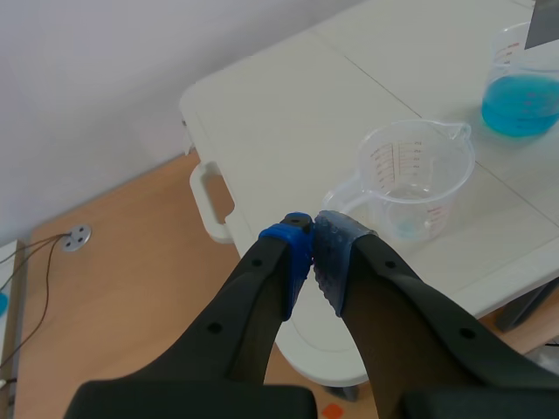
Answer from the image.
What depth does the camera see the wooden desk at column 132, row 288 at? ~25 inches
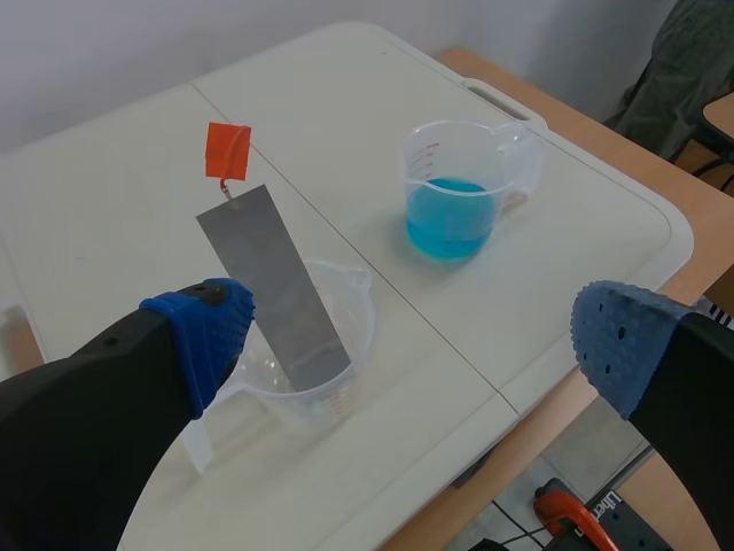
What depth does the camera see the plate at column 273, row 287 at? ~11 inches
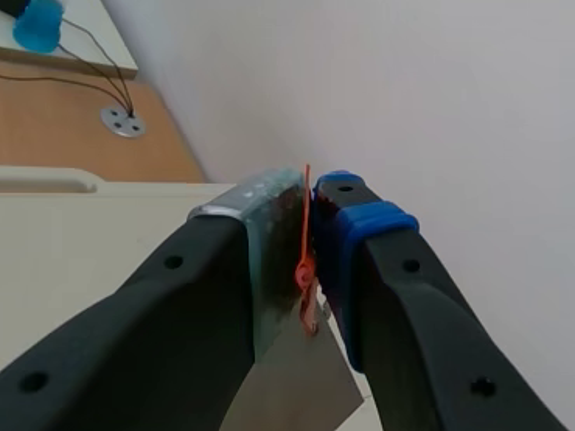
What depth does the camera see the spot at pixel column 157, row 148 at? ~40 inches
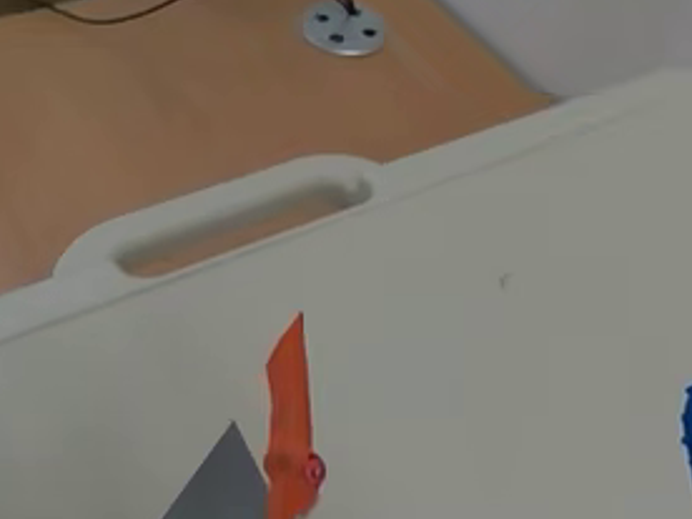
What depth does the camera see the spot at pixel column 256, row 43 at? ~32 inches
